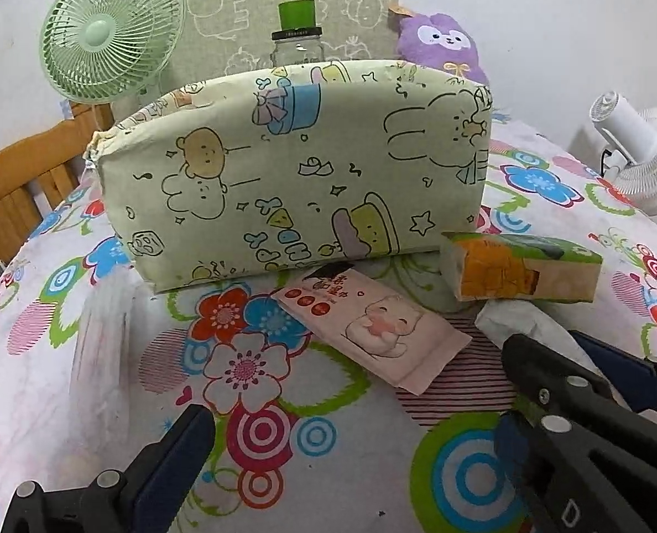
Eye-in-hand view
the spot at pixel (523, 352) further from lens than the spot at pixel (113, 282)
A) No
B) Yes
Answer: A
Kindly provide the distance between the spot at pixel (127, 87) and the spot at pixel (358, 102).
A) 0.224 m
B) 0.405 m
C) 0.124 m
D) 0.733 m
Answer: B
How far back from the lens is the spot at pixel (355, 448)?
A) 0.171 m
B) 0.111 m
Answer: B
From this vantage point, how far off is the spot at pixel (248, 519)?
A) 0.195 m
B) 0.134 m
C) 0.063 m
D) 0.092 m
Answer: D
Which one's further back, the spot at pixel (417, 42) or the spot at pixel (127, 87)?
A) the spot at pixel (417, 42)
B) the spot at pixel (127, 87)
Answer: A
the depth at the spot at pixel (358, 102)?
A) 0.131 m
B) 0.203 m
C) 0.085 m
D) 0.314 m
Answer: A
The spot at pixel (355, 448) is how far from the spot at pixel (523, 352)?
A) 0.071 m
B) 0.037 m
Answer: A
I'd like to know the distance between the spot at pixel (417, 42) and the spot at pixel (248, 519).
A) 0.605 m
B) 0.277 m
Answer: A
